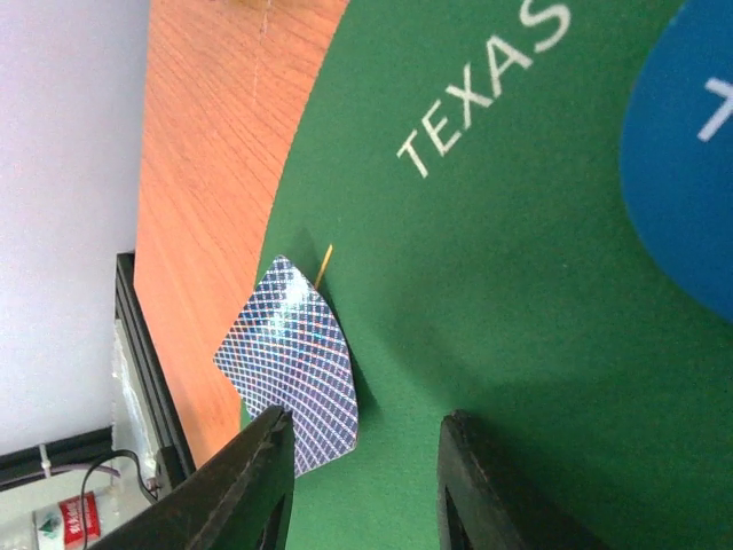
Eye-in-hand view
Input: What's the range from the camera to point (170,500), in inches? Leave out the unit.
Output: 2.4
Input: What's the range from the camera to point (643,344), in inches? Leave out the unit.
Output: 2.5
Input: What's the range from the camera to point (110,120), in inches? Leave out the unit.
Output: 14.2
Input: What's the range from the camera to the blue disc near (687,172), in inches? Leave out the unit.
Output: 2.2
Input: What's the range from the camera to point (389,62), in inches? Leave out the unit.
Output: 4.0
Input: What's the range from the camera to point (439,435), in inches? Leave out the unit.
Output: 4.0
